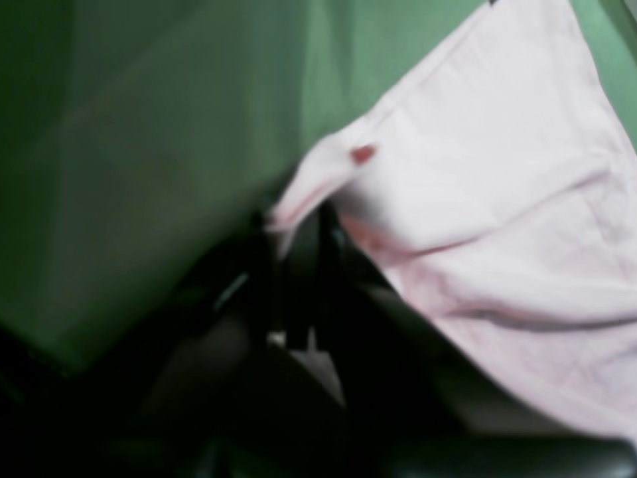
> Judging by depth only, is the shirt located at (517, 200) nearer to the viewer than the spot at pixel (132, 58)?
no
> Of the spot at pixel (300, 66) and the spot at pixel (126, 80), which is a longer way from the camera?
The spot at pixel (300, 66) is deeper.
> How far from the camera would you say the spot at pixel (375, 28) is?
Maybe 30.3 centimetres.
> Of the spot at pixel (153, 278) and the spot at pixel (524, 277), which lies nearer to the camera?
The spot at pixel (153, 278), it seems.
